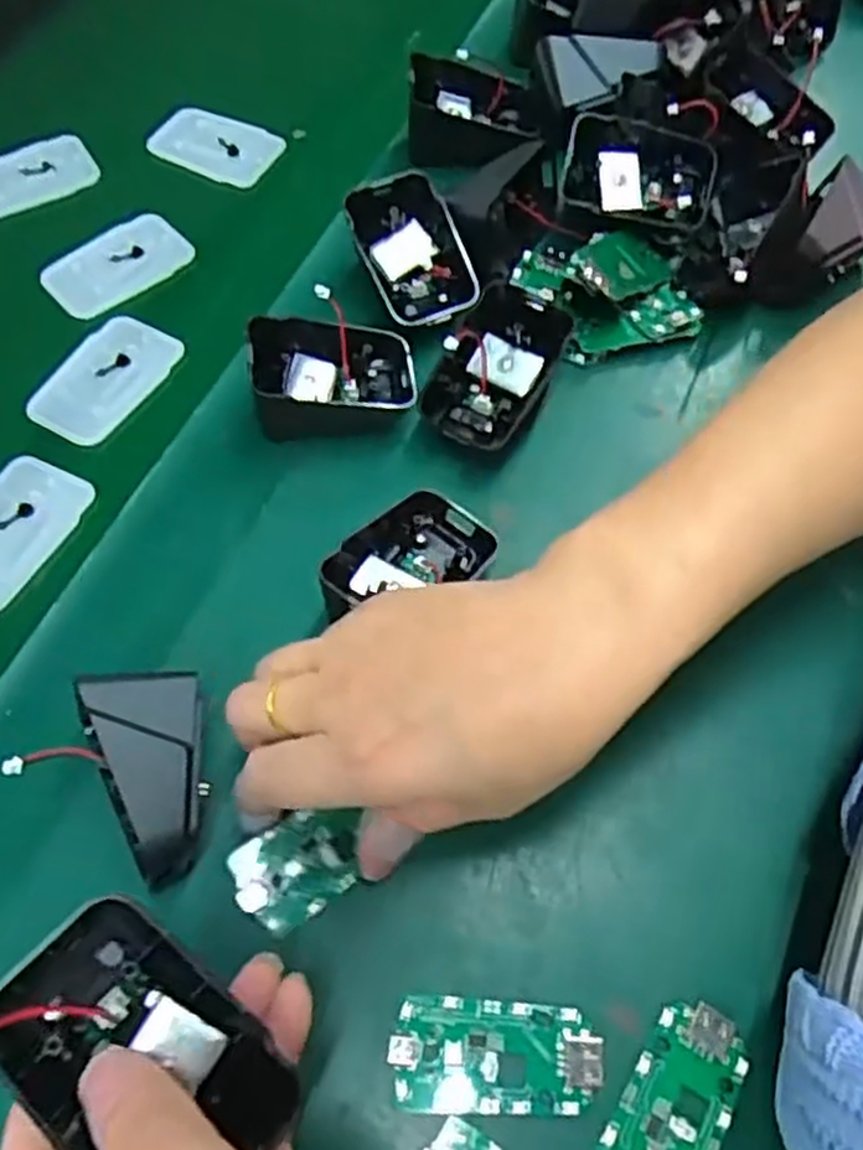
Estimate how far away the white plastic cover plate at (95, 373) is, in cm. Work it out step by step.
Edges: (156, 329), (52, 433)
Real span ≈ 6.7 cm
Span in pixels = √((156 − 52)² + (433 − 329)²) = 147 px
Focal length ≈ 860 px
Depth = focal length × real span ÷ span in pixels = 860 × 6.7 ÷ 147 = 39.2 cm
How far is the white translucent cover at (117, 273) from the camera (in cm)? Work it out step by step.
Edges: (53, 300), (179, 233)
Real span ≈ 7.0 cm
Span in pixels = √((179 − 53)² + (300 − 233)²) = 143 px
Depth = focal length × real span ÷ span in pixels = 860 × 7.0 ÷ 143 = 42.1 cm
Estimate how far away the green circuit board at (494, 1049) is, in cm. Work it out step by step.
Edges: (386, 1055), (604, 1057)
Real span ≈ 6.7 cm
Span in pixels = √((604 − 386)² + (1057 − 1055)²) = 218 px
Depth = focal length × real span ÷ span in pixels = 860 × 6.7 ÷ 218 = 26.4 cm
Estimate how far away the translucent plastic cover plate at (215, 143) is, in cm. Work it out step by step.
Edges: (156, 128), (272, 166)
Real span ≈ 6.6 cm
Span in pixels = √((272 − 156)² + (166 − 128)²) = 122 px
Depth = focal length × real span ÷ span in pixels = 860 × 6.6 ÷ 122 = 46.5 cm
